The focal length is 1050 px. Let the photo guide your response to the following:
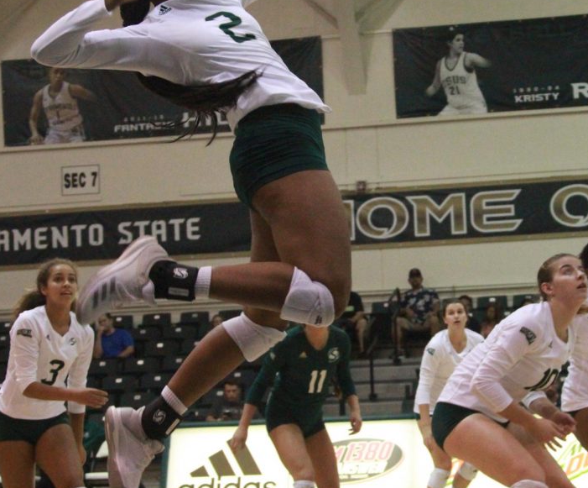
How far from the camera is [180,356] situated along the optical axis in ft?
50.4

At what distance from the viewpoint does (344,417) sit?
476 inches

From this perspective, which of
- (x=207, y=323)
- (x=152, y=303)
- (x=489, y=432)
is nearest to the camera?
(x=152, y=303)

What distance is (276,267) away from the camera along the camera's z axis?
3732mm

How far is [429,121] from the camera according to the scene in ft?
57.2

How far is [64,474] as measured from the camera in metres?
6.09

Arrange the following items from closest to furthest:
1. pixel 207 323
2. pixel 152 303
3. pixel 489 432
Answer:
1. pixel 152 303
2. pixel 489 432
3. pixel 207 323

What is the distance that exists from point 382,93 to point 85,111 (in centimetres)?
519

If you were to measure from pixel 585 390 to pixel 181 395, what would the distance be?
319 centimetres

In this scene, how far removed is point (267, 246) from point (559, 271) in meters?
2.36

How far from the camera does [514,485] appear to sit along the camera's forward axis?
5549 millimetres

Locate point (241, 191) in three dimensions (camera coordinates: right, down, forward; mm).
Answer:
(-203, -200, 4054)

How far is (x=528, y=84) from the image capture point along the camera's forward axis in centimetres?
1698

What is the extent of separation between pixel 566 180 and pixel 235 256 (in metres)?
5.61

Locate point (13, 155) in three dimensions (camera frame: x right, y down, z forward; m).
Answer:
(-5.00, -1.57, 18.85)

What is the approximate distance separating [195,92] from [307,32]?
46.3 feet

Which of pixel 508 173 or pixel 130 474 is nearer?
pixel 130 474

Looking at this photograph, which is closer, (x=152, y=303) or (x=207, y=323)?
(x=152, y=303)

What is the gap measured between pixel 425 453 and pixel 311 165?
27.1 feet

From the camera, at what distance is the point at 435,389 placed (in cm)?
1000

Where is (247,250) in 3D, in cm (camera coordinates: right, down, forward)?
(-78, 11, 1764)

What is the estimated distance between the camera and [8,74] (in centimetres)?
1876
